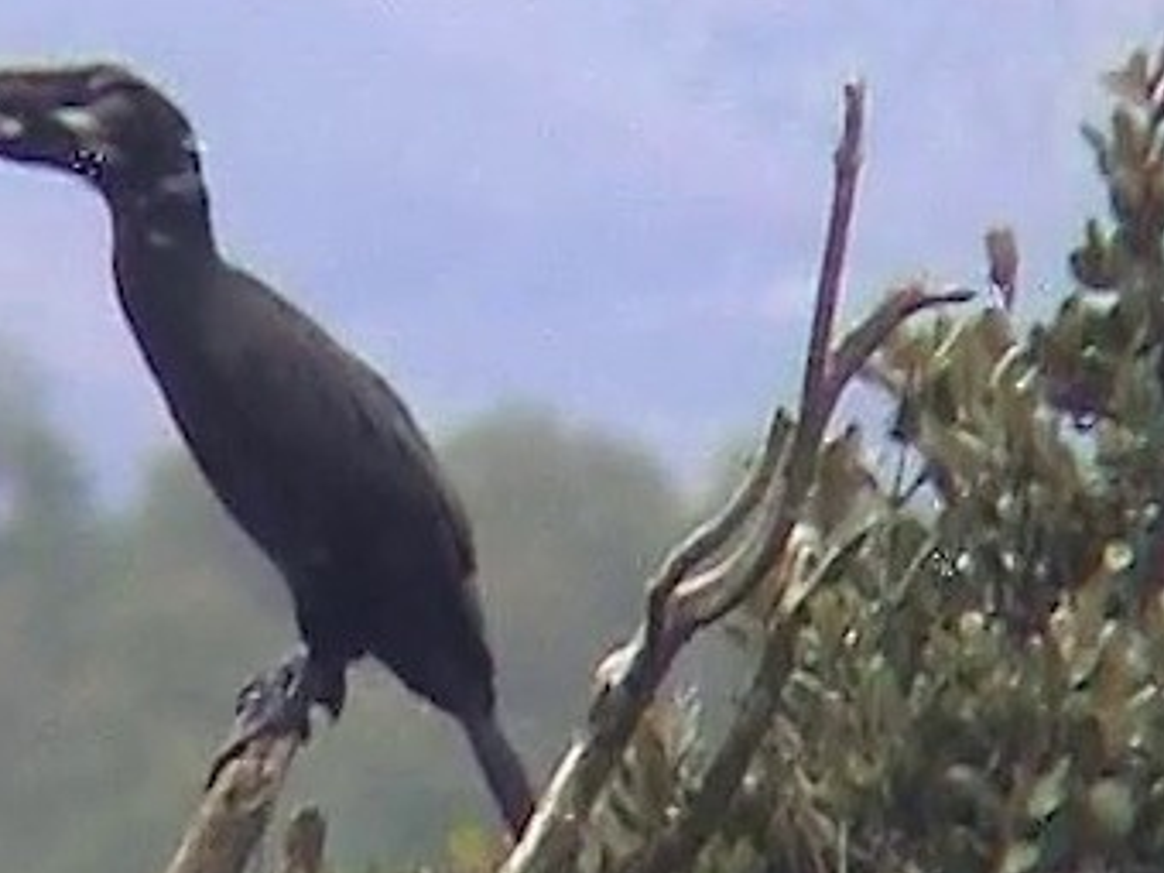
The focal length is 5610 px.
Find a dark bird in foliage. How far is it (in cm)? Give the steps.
Pixel: (261, 409)
Edges: (29, 73), (528, 813)
Span in pixels = sqrt((528 - 29)^2 + (813 - 73)^2) = 893 px
Physical span ≈ 58.7 cm
Depth = focal length * physical span / span in pixels = 5610 * 58.7 / 893 = 368.8 cm
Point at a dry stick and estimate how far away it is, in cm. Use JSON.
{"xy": [556, 837], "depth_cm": 288.6}
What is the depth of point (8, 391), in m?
4.21
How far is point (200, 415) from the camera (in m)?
3.70
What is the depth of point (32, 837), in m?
4.25
